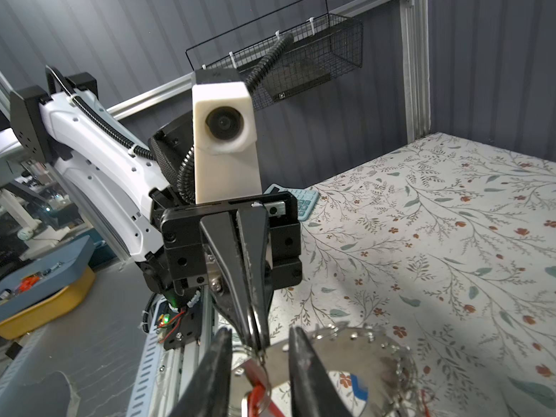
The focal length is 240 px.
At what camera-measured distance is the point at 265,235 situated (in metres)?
0.147

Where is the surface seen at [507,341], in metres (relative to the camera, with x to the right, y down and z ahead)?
(0.261, 0.142, 0.298)

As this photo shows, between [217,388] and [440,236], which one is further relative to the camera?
[440,236]

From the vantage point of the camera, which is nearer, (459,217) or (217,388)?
(217,388)

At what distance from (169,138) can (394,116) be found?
77.2 centimetres

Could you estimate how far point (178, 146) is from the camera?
0.216 meters

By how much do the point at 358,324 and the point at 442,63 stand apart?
679 mm

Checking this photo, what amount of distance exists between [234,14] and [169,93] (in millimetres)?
240

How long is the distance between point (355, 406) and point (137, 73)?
73.8 centimetres

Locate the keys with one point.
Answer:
[259, 399]

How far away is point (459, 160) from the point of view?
23.55 inches

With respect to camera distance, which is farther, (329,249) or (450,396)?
(329,249)

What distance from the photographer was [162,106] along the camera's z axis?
0.605 metres

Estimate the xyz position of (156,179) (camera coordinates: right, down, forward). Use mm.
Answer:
(-150, -33, 282)

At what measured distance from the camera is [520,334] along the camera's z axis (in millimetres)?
301

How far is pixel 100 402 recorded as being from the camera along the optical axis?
381 millimetres

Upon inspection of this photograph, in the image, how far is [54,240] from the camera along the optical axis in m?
1.000

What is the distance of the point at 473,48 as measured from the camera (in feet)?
1.885
